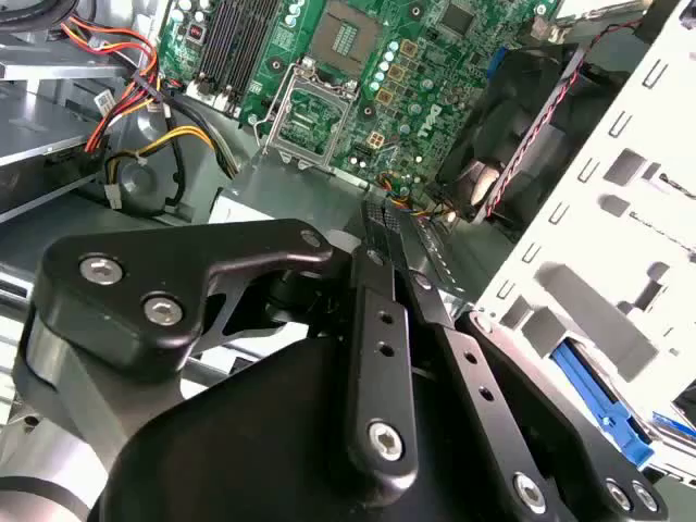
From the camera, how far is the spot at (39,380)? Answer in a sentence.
The spot at (39,380) sits 7.8 cm from the camera.
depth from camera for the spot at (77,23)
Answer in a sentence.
The spot at (77,23) lies at roughly 27.7 cm from the camera.
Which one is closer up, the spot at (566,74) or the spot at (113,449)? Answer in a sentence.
Comparing the spot at (566,74) with the spot at (113,449), the nearer to the camera is the spot at (113,449).
